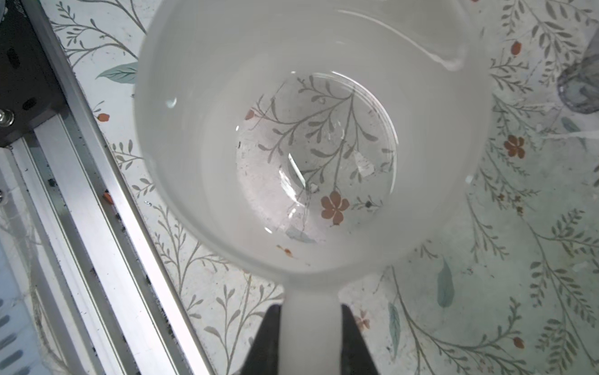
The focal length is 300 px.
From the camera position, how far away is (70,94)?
220 mm

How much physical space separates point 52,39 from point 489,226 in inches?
13.02

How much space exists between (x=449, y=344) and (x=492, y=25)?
0.640ft

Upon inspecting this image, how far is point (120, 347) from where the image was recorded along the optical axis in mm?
217

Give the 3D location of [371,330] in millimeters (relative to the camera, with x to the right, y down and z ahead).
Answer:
(45, 82, 198)

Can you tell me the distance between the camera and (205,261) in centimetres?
20.9

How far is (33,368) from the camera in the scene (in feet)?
0.712

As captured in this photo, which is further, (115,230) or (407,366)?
(115,230)

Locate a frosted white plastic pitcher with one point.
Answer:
[315, 24]

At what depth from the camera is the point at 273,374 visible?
7.7cm

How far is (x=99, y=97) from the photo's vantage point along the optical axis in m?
0.217

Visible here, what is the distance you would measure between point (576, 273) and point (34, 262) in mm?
348

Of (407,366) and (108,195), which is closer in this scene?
(407,366)

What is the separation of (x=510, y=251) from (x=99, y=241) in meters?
0.268

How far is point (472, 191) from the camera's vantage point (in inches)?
7.58

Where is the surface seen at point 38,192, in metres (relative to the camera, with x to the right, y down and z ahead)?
(-0.182, 0.002, 0.221)

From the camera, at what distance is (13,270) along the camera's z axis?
0.718ft
